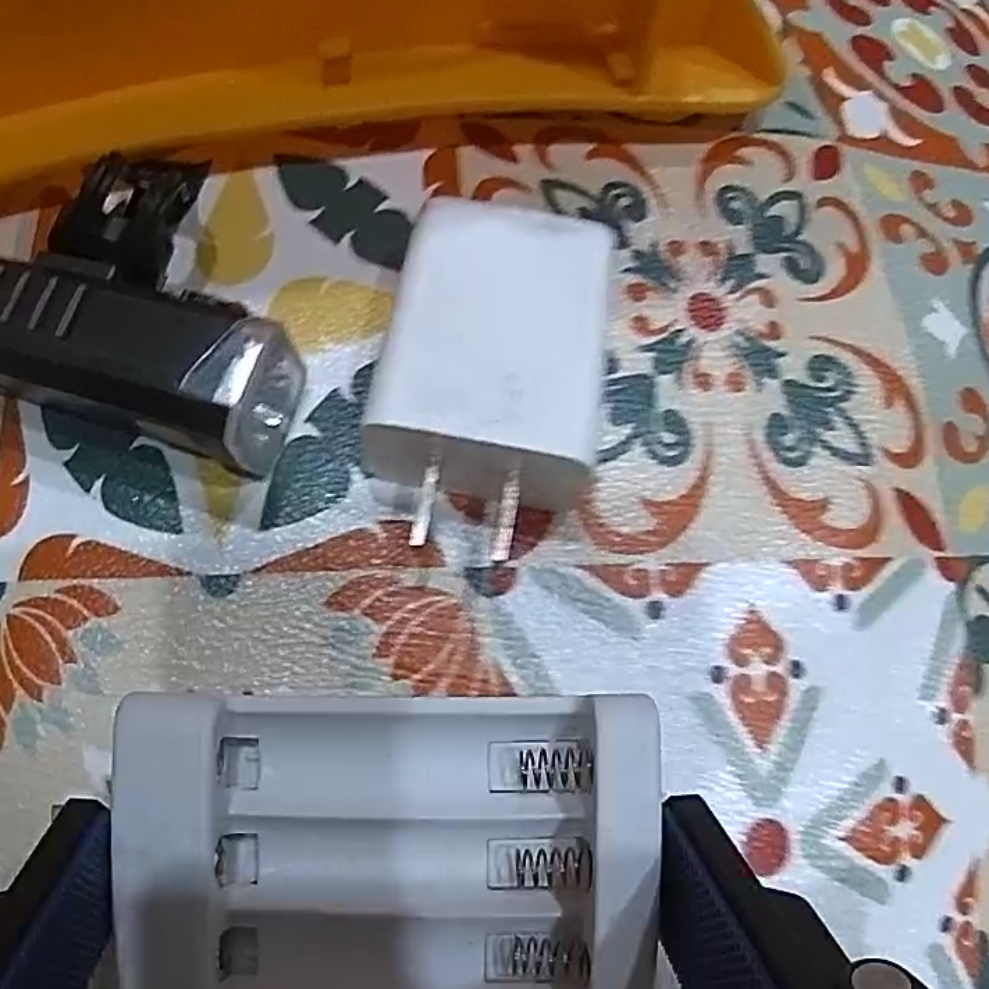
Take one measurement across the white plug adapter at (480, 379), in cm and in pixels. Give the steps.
Physical size ≈ 3.5 cm
Edge pixels: (378, 359), (601, 403)
Apparent size = √((601 − 378)² + (403 − 359)²) = 227 px
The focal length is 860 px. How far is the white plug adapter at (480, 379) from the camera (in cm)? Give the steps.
Depth = focal length × physical size ÷ apparent size = 860 × 3.5 ÷ 227 = 13.3 cm
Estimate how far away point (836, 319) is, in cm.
15.3
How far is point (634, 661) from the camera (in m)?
0.140
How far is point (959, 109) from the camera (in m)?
0.168
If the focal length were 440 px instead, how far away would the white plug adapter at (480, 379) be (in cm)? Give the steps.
Depth = focal length × physical size ÷ apparent size = 440 × 3.5 ÷ 227 = 6.8 cm
